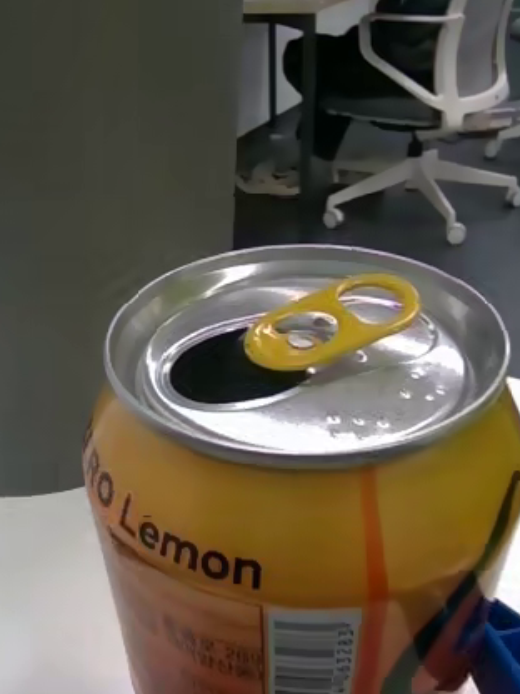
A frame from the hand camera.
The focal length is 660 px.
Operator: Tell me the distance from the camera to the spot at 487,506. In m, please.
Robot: 0.078 m.
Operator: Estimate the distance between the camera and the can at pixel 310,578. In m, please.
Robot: 0.073 m.
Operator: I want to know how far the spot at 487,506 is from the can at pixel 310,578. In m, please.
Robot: 0.023 m.
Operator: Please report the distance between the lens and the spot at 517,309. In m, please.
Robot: 1.741 m.
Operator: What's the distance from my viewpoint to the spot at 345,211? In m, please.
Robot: 2.387 m.
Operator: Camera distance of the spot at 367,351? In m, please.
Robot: 0.089 m.
